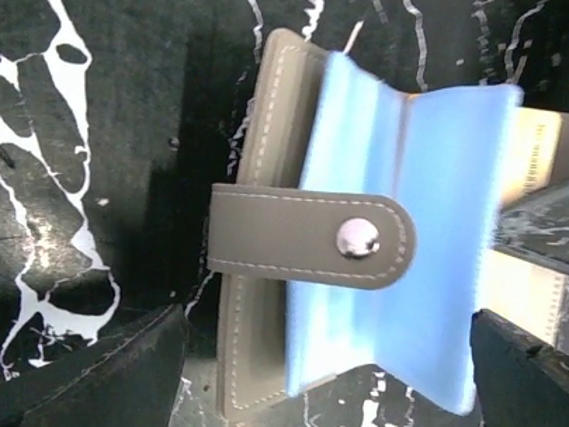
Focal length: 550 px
Is the surface at column 228, row 263 in excess of 20 cm from the lens? Reply YES or NO.

NO

Give me the direct distance from the surface at column 406, row 128 to the surface at column 441, row 201. Answer in a sentence.

Measured in 3D, the distance from the surface at column 406, row 128 to the surface at column 441, row 201 is 2.7 cm.

Estimate depth: the surface at column 406, row 128. Answer in a sentence.

The camera depth at the surface at column 406, row 128 is 17.0 cm.

